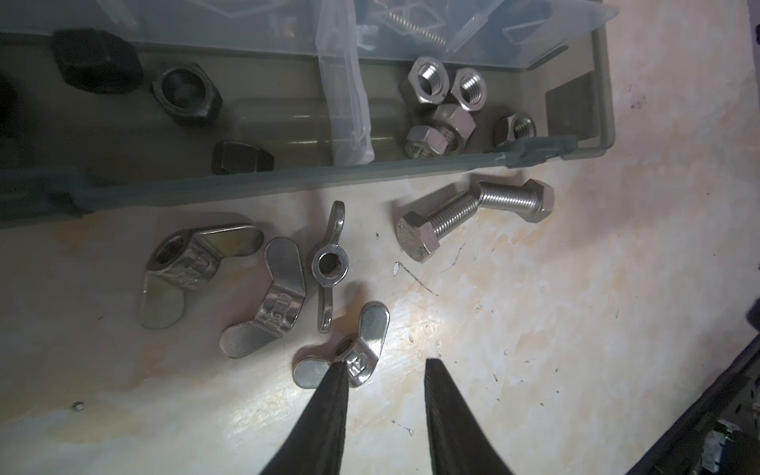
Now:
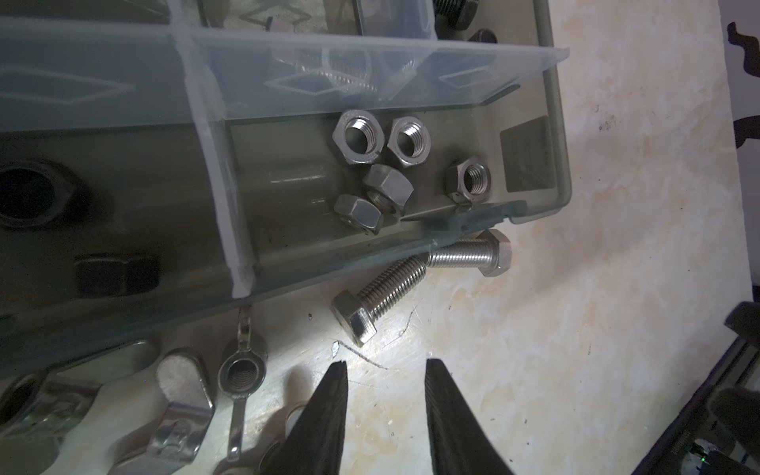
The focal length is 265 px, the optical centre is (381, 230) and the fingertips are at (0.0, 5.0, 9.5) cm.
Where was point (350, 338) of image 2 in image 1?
[412, 257]
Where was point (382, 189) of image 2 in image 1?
[450, 122]
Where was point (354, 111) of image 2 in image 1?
[426, 57]
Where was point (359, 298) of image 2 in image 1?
[425, 217]
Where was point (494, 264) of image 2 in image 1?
[538, 208]
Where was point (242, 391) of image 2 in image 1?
[330, 279]
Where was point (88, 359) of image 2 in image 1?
[217, 231]
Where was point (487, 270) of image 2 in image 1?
[529, 215]
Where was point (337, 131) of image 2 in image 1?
[412, 73]
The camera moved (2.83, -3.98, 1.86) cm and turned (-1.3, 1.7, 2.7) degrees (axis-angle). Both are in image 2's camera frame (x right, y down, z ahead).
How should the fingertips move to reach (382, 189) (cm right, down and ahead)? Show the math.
In image 1: (450, 122)
Lens distortion: small
With the camera's turn undone = (450, 122) rotated by (1.3, -1.7, -2.7) degrees = (437, 113)
Disparity in y = 113 - 189 = -76 px
Pixels from centre = 113 - 230 = -117 px
Depth = (focal length · move down - pixels from centre · move ahead) / disparity = (265 · (-3.98) - (-117) · 1.86) / (-76) = (-1054.7 - (-217.62)) / (-76) = -837.08 / (-76) = 11.0 cm
Right of the camera = (x - centre x) · depth / focal length = (382 - 381) · 11.0 / 265 = 0.0 cm
Down from the camera = (y - centre y) · depth / focal length = (189 - 230) · 11.0 / 265 = -1.7 cm
From the fingertips = (right, down, depth) - fingertips = (0.0, -1.7, 11.0) - (0.0, 5.0, 9.5) = (0.0, -6.7, 1.5) cm
Between the fingers? no
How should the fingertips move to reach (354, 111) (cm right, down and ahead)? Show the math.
In image 1: (426, 57)
Lens distortion: small, but non-square pixels can throw off triangulation
Depth ≈ 12.3 cm
Right of the camera ≈ -1.2 cm
Down from the camera ≈ -5.2 cm
From the fingertips = (right, down, depth) - fingertips = (-1.2, -5.2, 12.3) - (0.0, 5.0, 9.5) = (-1.2, -10.2, 2.8) cm
Between the fingers? no
